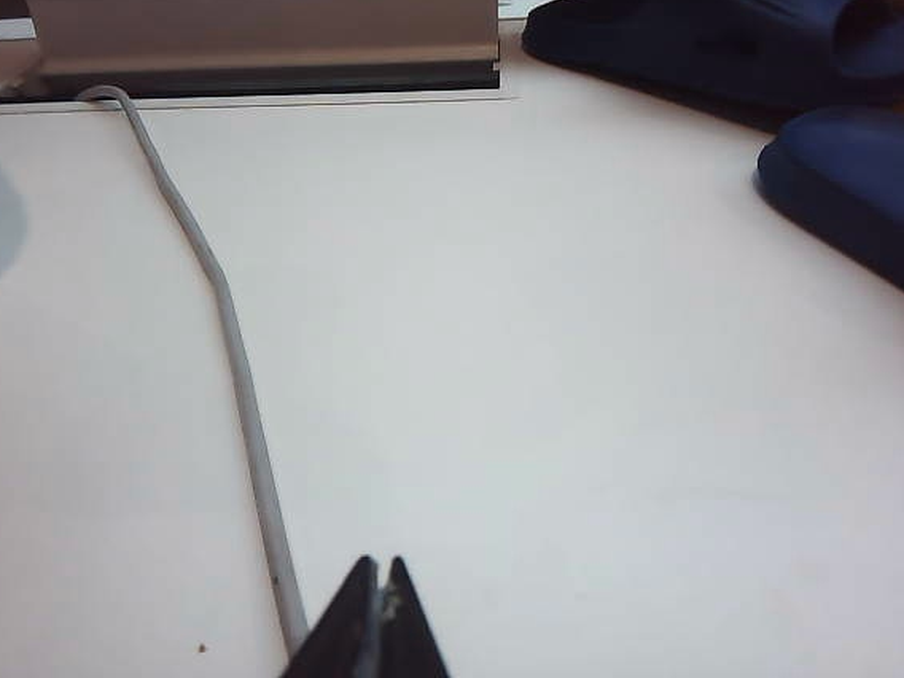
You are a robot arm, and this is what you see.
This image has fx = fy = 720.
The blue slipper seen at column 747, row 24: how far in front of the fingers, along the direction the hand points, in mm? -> The blue slipper seen at column 747, row 24 is 369 millimetres ahead.
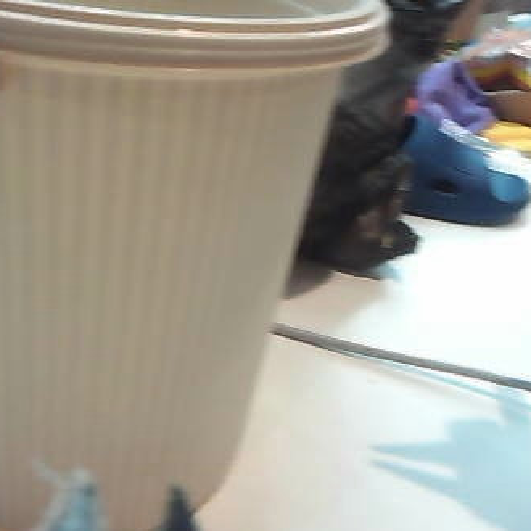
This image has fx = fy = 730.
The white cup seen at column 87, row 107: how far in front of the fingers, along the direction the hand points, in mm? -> The white cup seen at column 87, row 107 is 151 millimetres ahead.
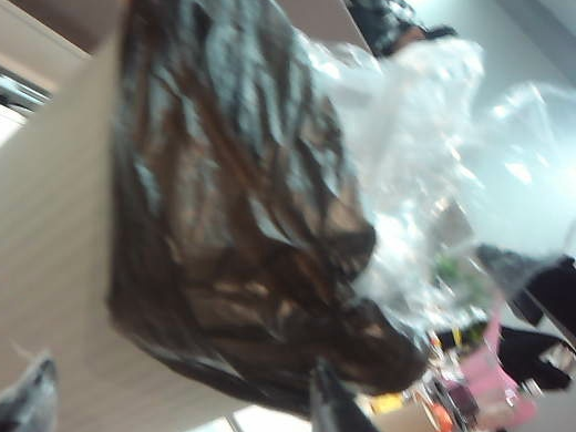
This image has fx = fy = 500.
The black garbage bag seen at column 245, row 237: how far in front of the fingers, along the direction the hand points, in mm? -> The black garbage bag seen at column 245, row 237 is 59 millimetres ahead.
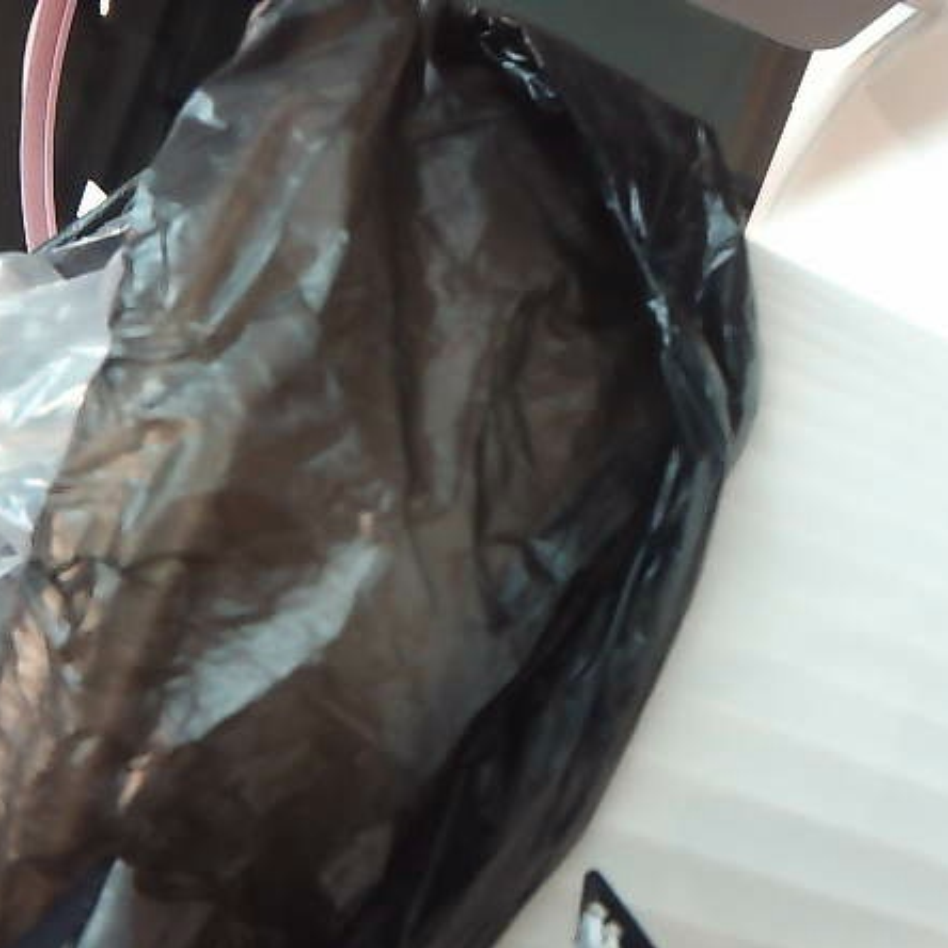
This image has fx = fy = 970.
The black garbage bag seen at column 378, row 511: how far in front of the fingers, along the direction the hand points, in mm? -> The black garbage bag seen at column 378, row 511 is 25 millimetres ahead.
